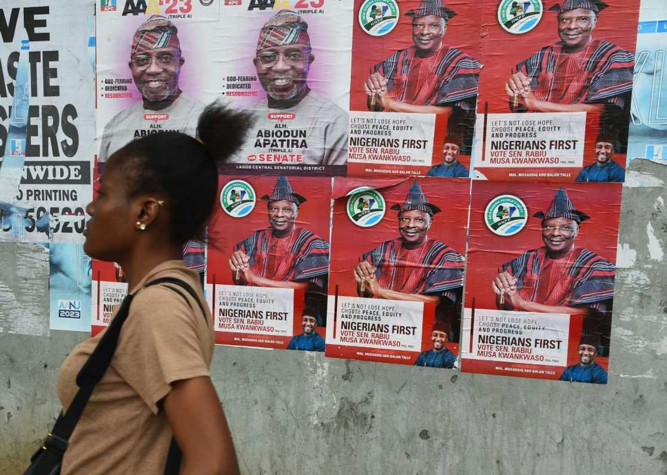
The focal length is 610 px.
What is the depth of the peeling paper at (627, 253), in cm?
296.1
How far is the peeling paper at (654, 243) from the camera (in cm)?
292.6
